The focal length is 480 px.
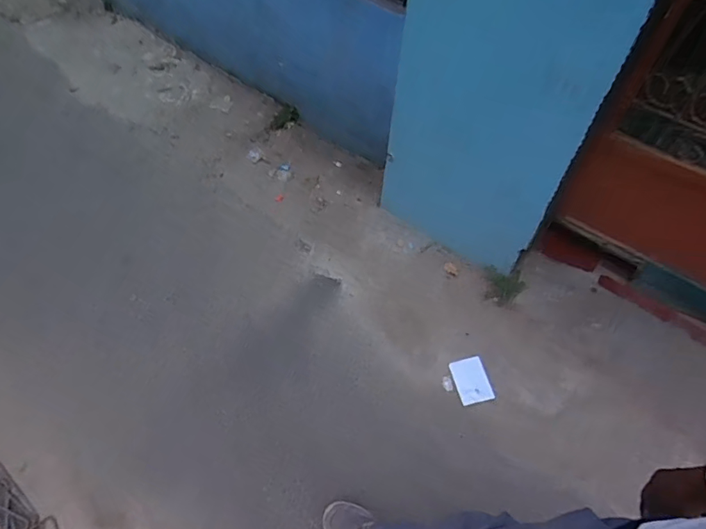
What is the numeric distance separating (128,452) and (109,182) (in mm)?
1156

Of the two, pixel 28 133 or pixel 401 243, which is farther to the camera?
pixel 28 133

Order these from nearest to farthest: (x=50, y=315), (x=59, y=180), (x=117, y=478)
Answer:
(x=117, y=478) → (x=50, y=315) → (x=59, y=180)

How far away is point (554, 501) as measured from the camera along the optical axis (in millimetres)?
1304

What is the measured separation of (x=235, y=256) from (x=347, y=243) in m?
0.420

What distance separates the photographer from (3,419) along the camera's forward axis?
140.0 cm

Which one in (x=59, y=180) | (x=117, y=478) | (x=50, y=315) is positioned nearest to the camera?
(x=117, y=478)

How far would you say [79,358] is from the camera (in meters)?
1.525

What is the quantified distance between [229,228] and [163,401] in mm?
688

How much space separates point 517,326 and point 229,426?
978mm

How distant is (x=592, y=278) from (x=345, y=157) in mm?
1113

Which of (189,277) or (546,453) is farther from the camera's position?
(189,277)

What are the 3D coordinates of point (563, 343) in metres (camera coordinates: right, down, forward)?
(0.690, 0.259, 1.584)

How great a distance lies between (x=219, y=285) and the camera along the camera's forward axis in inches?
67.33

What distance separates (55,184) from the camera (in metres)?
1.986

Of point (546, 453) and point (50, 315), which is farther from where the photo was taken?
point (50, 315)

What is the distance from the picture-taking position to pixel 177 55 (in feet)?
8.139

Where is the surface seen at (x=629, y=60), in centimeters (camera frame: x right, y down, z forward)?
(61.1, -45.1, 106.8)

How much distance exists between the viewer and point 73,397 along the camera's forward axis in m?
1.448

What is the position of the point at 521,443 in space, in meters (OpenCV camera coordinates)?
(0.496, 0.526, 1.418)

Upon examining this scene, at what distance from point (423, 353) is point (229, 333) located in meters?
0.649

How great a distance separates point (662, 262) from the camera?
148.4 centimetres

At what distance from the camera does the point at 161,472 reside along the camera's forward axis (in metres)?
1.344
